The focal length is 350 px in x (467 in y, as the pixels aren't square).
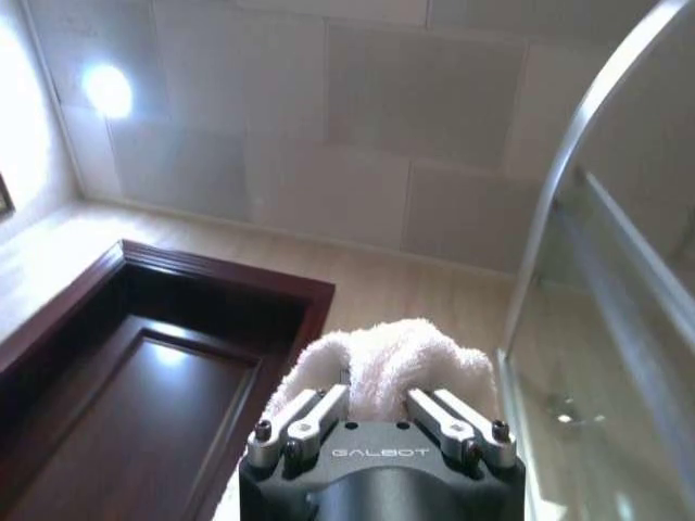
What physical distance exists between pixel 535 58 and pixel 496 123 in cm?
10.2

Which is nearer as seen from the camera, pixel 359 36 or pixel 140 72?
pixel 359 36

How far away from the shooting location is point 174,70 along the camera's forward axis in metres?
0.780

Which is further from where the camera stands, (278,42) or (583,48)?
(278,42)

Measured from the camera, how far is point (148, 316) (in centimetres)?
79.4

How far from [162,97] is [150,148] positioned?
0.391ft

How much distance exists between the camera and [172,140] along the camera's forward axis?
0.860 meters

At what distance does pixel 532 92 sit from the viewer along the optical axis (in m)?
0.646

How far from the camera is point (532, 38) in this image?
613 millimetres

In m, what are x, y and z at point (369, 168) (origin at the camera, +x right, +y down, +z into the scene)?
(0.043, -0.163, 0.783)

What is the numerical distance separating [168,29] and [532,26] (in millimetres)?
719

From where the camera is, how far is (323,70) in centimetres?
71.5

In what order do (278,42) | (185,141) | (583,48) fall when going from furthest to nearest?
1. (185,141)
2. (278,42)
3. (583,48)

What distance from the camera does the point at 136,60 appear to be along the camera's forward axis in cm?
78.7

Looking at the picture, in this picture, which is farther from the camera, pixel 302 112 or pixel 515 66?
pixel 302 112

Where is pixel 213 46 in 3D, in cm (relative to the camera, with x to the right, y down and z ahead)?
(-28.9, -35.0, 74.1)

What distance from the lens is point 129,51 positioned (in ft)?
2.565

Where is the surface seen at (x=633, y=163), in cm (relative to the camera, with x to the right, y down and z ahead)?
(43.9, -12.0, 54.1)

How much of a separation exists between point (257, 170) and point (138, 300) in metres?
0.349

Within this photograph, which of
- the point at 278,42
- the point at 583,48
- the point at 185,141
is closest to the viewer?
the point at 583,48

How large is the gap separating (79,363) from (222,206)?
1.291 feet

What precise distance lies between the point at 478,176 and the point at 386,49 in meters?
0.268

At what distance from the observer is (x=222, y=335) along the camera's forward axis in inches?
30.38
